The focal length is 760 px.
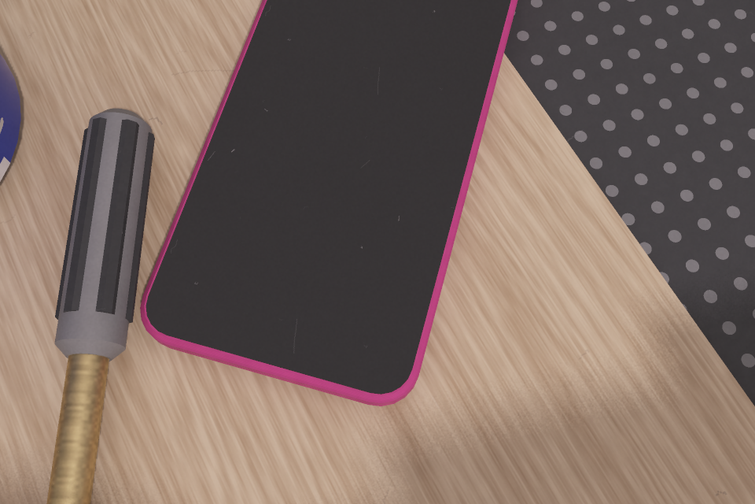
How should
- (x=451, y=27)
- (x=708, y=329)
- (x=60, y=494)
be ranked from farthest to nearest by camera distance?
(x=451, y=27), (x=708, y=329), (x=60, y=494)

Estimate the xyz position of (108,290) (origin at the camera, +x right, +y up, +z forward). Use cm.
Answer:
(-6.7, -1.0, 18.9)

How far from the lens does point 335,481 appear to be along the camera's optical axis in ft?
0.623

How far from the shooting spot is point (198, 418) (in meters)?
0.195

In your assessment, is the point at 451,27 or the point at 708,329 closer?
the point at 708,329

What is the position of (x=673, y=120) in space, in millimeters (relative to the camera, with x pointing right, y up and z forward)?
(89, 39, 227)

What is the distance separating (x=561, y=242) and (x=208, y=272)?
97 millimetres

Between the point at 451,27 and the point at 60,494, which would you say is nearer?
the point at 60,494

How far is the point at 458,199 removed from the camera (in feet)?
0.681

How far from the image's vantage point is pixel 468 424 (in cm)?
19.5

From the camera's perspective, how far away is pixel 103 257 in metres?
0.192

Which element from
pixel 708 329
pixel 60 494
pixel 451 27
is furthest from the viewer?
pixel 451 27

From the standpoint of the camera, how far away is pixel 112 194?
0.198m

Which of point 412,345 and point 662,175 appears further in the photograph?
point 662,175

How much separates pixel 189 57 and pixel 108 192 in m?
0.058

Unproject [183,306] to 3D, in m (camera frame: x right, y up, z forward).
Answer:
(-0.050, -0.014, 0.197)

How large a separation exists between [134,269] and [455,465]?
97mm

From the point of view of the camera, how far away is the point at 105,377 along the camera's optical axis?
190 mm

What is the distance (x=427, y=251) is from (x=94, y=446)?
9.6cm

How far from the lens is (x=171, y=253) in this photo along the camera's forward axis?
20.2cm

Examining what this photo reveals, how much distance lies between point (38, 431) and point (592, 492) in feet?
0.464

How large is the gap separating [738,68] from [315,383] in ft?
0.529

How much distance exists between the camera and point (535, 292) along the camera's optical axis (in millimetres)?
207
